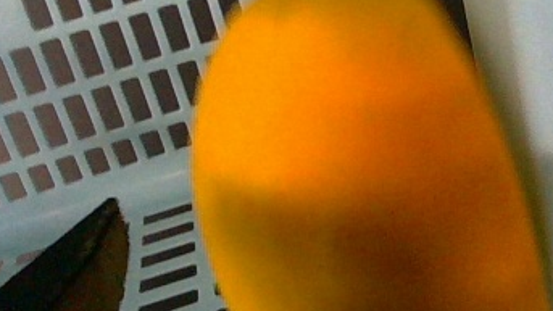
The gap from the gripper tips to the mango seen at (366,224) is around 0.012 m.
